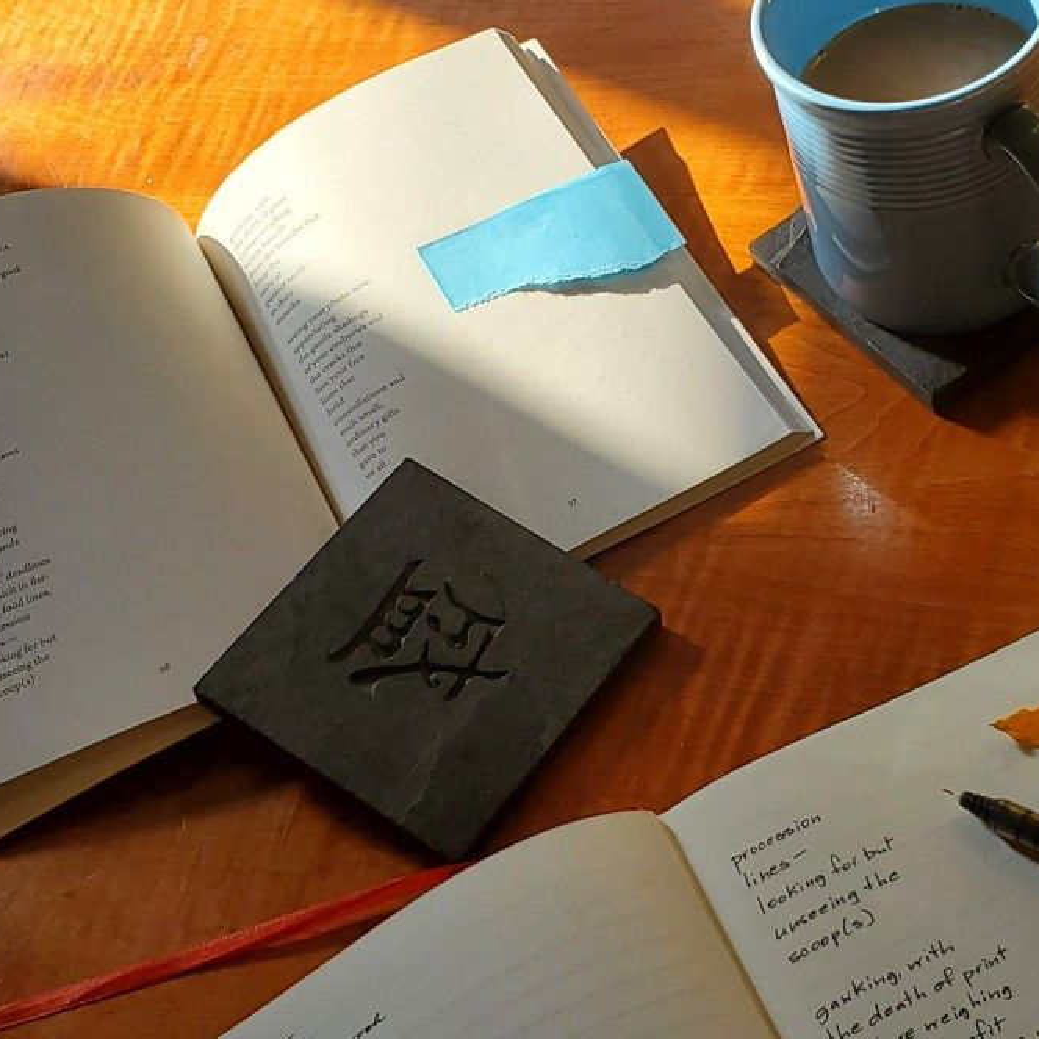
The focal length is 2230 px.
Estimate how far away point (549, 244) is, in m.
0.786
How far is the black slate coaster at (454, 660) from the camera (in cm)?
68.0
